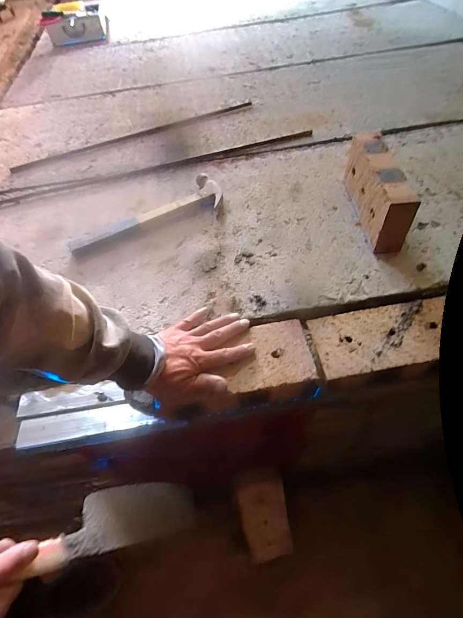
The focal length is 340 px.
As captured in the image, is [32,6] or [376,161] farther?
[32,6]

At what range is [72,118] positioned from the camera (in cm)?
108.6

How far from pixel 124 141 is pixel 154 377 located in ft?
2.517

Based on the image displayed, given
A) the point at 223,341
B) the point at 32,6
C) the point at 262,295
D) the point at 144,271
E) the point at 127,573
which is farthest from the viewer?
the point at 32,6

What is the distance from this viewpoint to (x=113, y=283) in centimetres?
63.3

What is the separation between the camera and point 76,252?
67.8 centimetres

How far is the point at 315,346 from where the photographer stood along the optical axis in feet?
1.714

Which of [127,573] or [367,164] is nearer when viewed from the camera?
[367,164]

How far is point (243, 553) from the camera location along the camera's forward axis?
0.901m

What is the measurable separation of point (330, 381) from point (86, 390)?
1.259 feet

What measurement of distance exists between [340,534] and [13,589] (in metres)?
0.791

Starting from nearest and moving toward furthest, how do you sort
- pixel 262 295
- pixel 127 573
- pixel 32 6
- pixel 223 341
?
pixel 223 341
pixel 262 295
pixel 127 573
pixel 32 6

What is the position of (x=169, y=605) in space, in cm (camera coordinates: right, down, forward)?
(-15.0, 71.9, 83.2)

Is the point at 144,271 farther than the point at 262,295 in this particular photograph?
Yes

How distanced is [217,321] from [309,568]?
2.472ft

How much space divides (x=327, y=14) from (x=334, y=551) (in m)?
2.118

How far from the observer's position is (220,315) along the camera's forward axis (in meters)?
0.559

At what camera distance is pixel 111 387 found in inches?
21.79

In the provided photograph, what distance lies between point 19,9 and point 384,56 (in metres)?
1.870

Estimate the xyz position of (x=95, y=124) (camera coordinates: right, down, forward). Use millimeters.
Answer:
(-408, -555, 1030)

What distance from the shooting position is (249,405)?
51.1cm

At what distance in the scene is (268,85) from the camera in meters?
1.139

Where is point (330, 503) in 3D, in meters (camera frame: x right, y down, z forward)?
(0.270, 0.528, 0.930)
